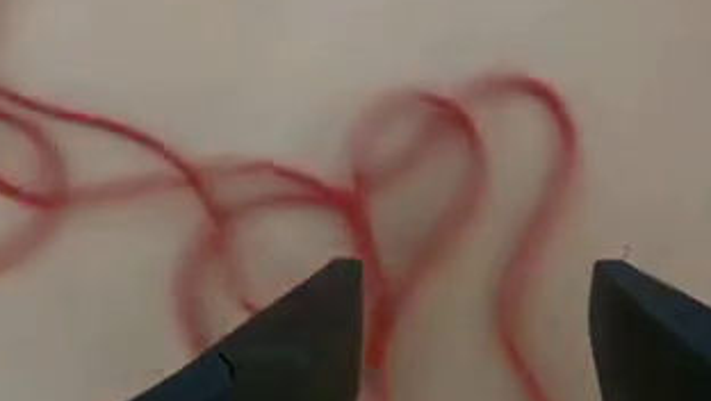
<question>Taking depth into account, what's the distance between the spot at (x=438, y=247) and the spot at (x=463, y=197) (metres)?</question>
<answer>0.010 m</answer>
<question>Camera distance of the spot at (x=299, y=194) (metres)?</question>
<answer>0.136 m</answer>
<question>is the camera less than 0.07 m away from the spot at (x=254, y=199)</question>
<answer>no</answer>
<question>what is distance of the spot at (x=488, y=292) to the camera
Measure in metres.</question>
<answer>0.134 m</answer>
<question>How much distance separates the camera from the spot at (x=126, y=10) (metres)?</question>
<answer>0.140 m</answer>
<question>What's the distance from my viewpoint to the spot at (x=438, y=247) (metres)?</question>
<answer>0.135 m</answer>
